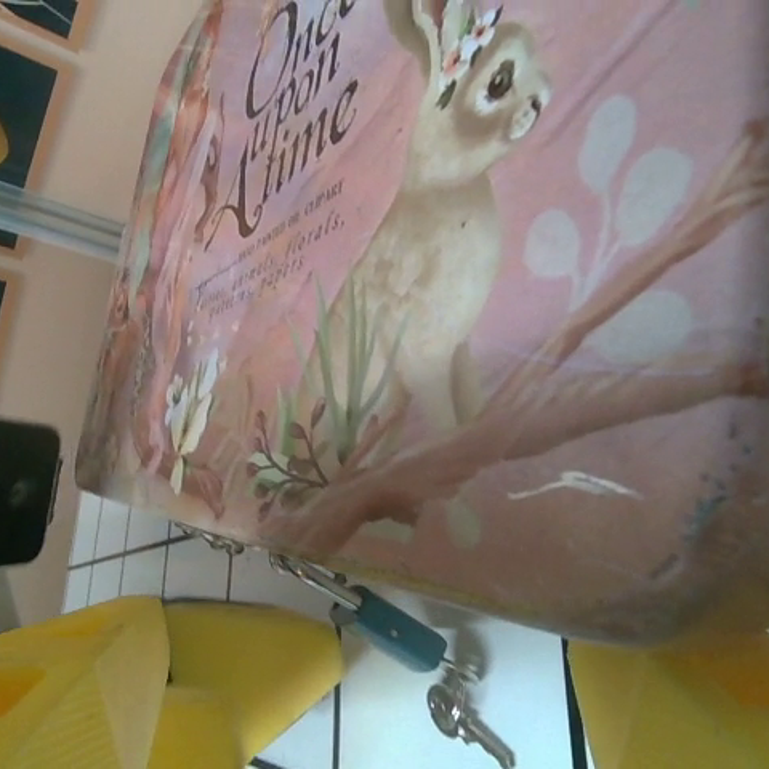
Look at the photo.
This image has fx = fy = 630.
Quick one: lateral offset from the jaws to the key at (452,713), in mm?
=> 25 mm right
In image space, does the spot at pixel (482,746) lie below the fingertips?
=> yes
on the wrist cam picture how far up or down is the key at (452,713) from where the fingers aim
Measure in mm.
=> 84 mm down
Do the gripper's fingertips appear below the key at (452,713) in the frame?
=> no
